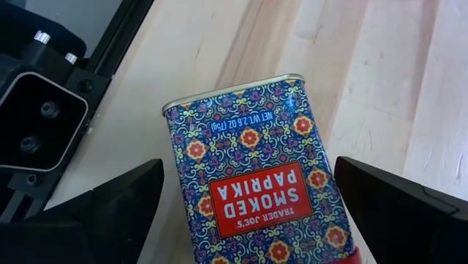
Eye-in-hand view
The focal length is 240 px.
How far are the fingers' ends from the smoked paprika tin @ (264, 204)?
~1.9cm
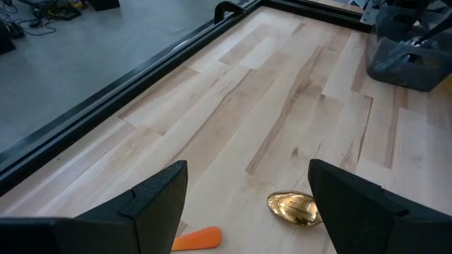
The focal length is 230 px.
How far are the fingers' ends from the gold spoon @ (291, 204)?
~18.8cm
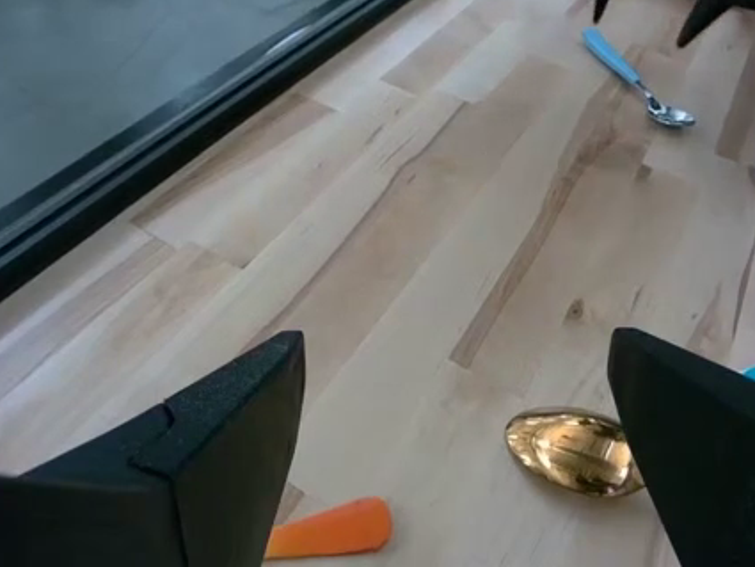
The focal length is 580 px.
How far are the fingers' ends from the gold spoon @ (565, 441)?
~18.8cm
